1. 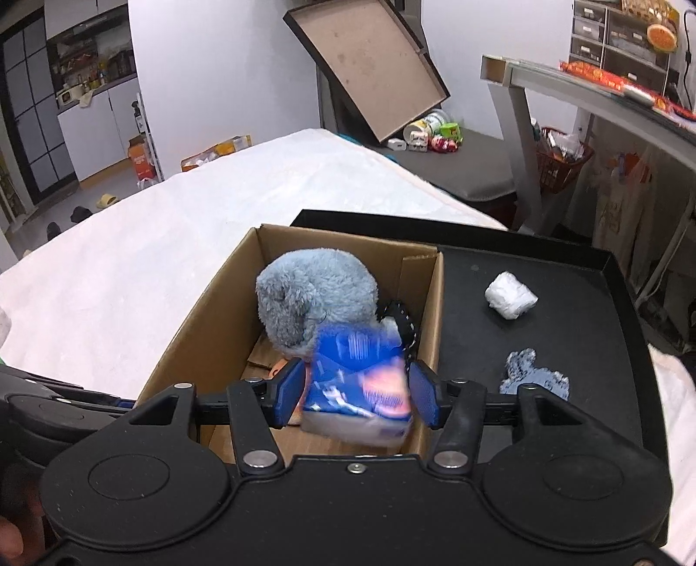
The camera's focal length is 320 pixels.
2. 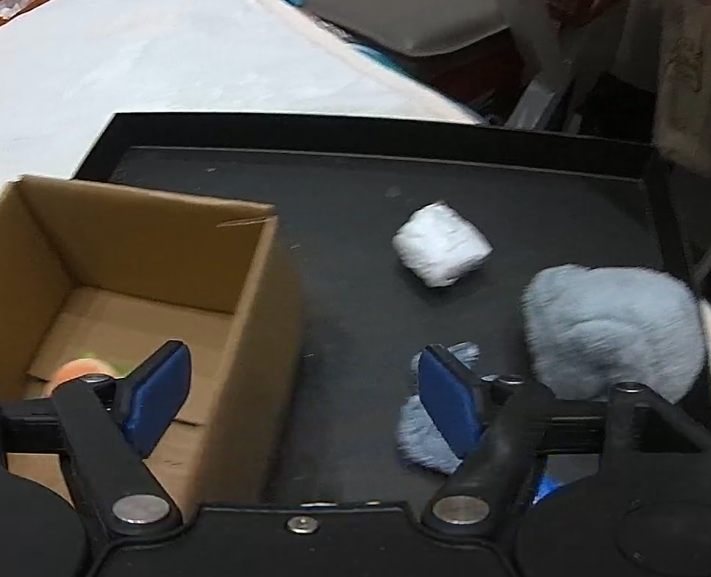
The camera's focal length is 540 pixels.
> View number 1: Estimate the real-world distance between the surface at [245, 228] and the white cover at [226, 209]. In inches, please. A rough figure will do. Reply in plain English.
The distance of the surface at [245, 228] from the white cover at [226, 209] is about 3 inches.
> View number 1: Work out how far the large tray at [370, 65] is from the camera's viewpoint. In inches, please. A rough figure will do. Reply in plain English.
From the lens, the large tray at [370, 65] is about 26 inches away.
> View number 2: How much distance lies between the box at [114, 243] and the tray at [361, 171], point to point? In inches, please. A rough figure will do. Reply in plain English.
From the box at [114, 243] to the tray at [361, 171] it is 7 inches.
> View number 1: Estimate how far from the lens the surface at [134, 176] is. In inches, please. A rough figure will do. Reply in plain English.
In camera coordinates, the surface at [134, 176] has a depth of 68 inches.
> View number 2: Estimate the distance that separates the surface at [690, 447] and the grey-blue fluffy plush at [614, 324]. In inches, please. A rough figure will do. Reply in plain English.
The grey-blue fluffy plush at [614, 324] lies at a distance from the surface at [690, 447] of about 6 inches.
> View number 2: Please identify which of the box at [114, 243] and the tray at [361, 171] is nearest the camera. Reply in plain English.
Of the box at [114, 243] and the tray at [361, 171], the camera is closer to the box.
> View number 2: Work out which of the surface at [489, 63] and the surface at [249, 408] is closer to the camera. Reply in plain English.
Out of the surface at [489, 63] and the surface at [249, 408], closest to the camera is the surface at [249, 408].
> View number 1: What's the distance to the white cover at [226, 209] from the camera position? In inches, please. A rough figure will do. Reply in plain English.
The distance from the camera to the white cover at [226, 209] is 19 inches.
